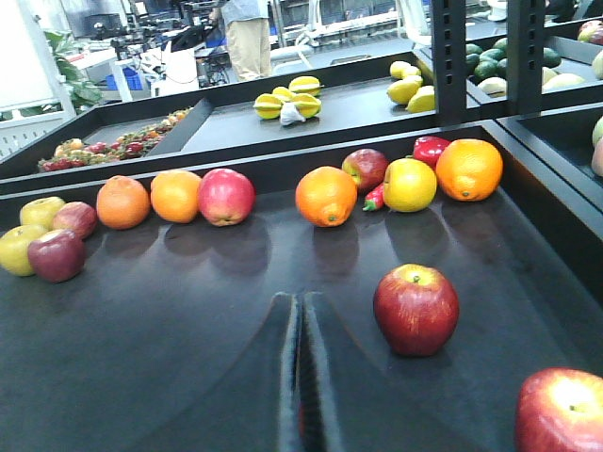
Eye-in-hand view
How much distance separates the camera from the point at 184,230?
32.3 inches
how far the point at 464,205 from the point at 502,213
2.3 inches
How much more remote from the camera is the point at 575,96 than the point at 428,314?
18.2 inches
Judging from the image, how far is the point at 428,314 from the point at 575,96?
27.1 inches
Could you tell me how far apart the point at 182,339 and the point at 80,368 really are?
4.6 inches
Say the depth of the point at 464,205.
28.0 inches
